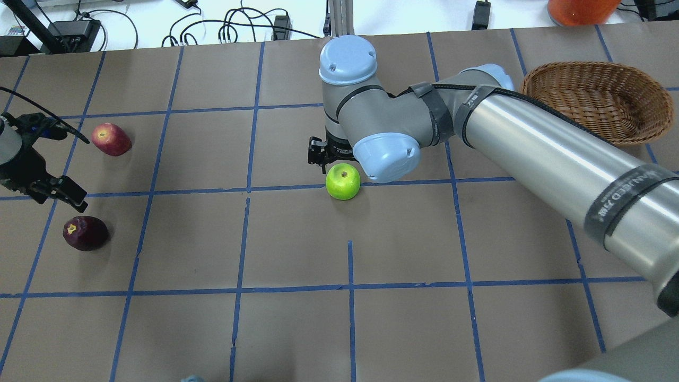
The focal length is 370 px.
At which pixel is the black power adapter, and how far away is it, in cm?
(284, 21), 119.7 cm
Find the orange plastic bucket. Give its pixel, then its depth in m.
(563, 12), 1.118 m
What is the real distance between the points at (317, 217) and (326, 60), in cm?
44.8
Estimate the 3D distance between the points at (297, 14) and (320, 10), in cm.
7.6
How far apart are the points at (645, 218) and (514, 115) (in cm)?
15.8
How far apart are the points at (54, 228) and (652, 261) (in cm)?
109.0
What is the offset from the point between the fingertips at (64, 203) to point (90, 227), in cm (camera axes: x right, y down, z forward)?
0.9, 5.4, 6.3
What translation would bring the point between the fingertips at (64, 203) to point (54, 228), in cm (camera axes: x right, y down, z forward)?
-12.8, 6.4, 14.1
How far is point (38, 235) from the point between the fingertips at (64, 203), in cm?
22.7
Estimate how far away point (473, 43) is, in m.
1.04
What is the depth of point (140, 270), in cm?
82.8
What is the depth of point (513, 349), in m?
0.72
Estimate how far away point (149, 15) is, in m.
1.29
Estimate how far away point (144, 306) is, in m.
0.80
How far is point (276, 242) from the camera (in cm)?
83.5
